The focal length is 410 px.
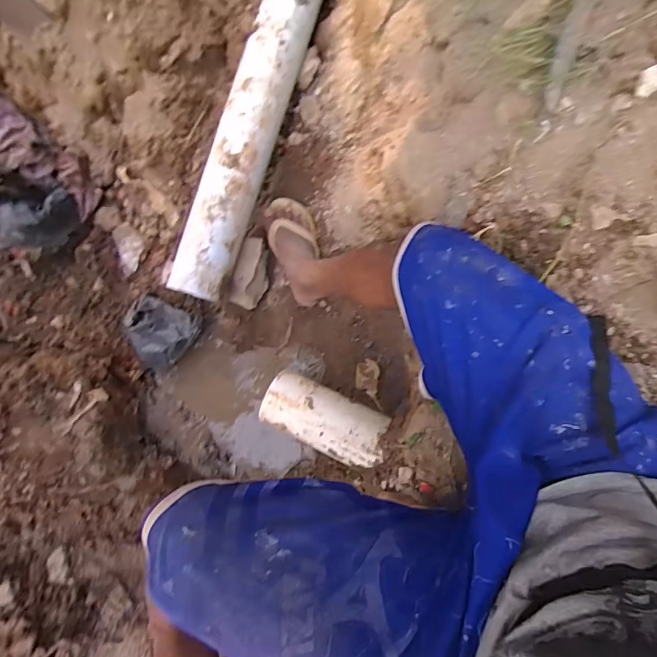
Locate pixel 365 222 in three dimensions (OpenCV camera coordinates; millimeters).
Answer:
(81, -233, 922)

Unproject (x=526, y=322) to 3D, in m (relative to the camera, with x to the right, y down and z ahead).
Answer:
(0.218, -0.006, 0.457)

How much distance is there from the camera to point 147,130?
0.933 m

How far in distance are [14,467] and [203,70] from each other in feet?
2.851

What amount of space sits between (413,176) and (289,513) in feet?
1.860

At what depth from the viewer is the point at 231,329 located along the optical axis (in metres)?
0.982

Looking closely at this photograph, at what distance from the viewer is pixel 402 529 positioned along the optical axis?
39.9cm

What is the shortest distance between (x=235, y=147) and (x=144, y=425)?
2.098ft

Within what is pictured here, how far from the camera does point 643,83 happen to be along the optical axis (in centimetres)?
44.5

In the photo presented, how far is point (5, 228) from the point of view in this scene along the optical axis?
0.900m

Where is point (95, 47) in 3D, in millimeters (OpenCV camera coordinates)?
(-469, -562, 845)

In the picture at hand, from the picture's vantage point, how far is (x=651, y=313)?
484 millimetres

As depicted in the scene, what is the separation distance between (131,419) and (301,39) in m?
0.885

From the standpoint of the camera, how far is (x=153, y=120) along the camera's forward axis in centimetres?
92.7

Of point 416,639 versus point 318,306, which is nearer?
point 416,639

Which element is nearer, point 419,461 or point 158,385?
point 419,461

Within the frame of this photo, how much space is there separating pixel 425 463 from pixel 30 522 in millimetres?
679

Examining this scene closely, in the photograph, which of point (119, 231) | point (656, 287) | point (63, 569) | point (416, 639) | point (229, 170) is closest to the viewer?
point (416, 639)

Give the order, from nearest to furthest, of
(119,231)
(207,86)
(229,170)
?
(229,170), (207,86), (119,231)

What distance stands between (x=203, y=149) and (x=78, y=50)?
0.283m

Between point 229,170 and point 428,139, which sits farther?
point 229,170

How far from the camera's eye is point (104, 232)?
1.009 m

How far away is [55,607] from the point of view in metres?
0.620
